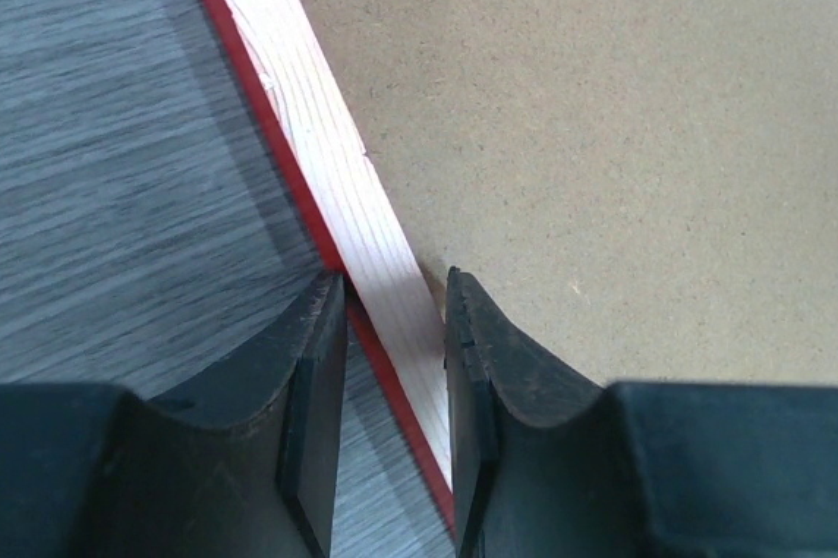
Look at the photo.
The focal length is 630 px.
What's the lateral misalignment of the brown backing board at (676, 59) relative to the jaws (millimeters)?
Right: 84 millimeters.
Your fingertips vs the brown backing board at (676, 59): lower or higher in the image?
Lower.
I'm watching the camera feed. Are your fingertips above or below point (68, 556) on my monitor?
Above.
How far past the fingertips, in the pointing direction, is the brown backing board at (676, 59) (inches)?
2.8 inches.
